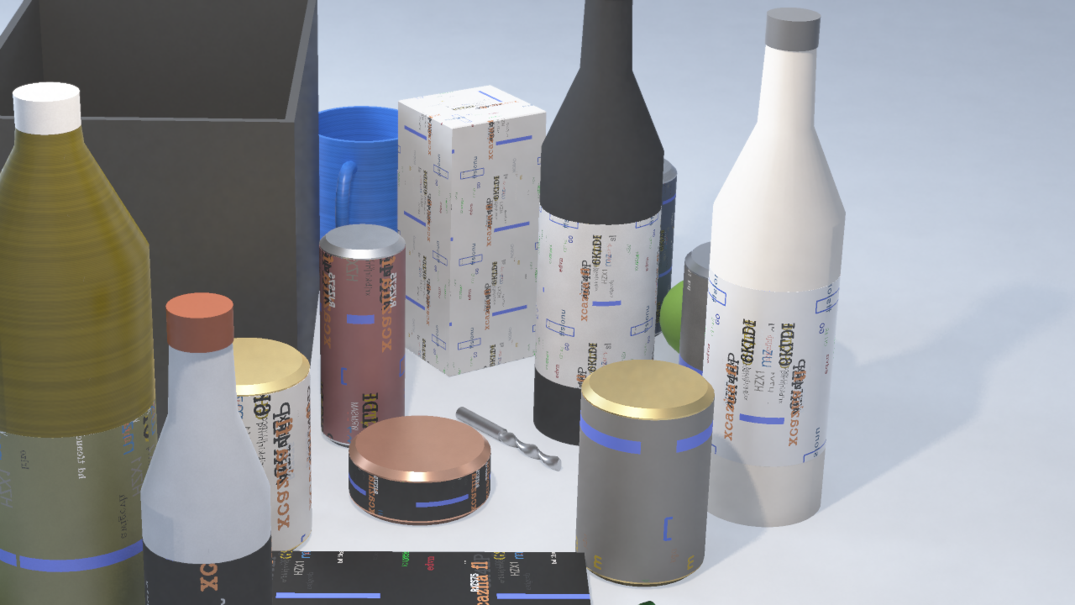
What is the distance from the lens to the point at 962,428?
4.713ft

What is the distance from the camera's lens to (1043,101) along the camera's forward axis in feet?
6.97

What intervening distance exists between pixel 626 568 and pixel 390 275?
24.5cm

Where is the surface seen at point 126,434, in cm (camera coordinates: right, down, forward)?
(-19.7, 6.3, 105.5)

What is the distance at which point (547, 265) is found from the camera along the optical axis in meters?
1.37

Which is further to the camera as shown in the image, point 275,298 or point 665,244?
point 665,244

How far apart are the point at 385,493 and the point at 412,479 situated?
2.0cm

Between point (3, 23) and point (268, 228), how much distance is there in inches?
42.21

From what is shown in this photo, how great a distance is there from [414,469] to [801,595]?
0.23 m

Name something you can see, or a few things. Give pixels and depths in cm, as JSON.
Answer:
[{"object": "bottle", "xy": [774, 297], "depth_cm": 124.8}]

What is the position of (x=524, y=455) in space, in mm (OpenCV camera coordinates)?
(-8, 96, 1382)

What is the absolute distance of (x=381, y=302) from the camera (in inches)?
52.99

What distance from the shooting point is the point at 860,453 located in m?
1.40

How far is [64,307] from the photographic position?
1014 mm

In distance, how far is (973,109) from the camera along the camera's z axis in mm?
2091

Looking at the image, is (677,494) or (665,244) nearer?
(677,494)

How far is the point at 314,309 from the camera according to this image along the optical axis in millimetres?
1553

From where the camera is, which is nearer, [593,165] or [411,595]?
[411,595]
